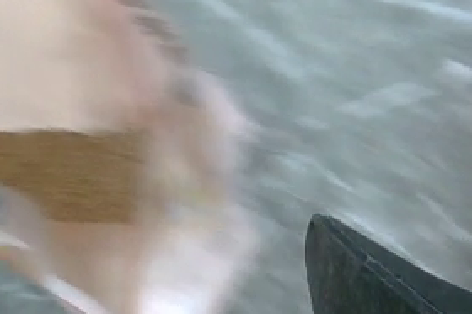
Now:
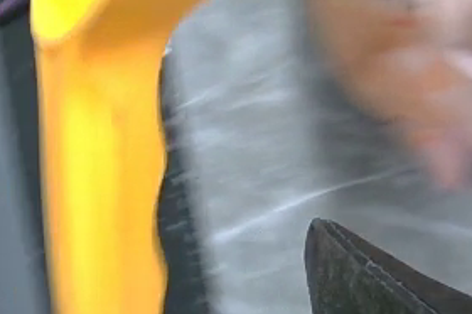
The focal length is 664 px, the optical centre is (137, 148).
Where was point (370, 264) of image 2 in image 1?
on the gripper
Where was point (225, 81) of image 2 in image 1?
out of view
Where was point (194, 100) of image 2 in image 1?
out of view
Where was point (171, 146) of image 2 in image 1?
out of view
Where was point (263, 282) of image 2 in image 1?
out of view
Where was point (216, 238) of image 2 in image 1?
out of view
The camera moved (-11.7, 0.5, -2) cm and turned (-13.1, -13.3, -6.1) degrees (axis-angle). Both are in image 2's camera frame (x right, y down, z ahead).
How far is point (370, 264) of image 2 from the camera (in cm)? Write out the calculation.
In image 1: it moves with the camera, so can't triangulate
Depth: about 11.1 cm
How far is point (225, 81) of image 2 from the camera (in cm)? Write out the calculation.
In image 1: out of view, so can't triangulate
Depth: about 44.3 cm
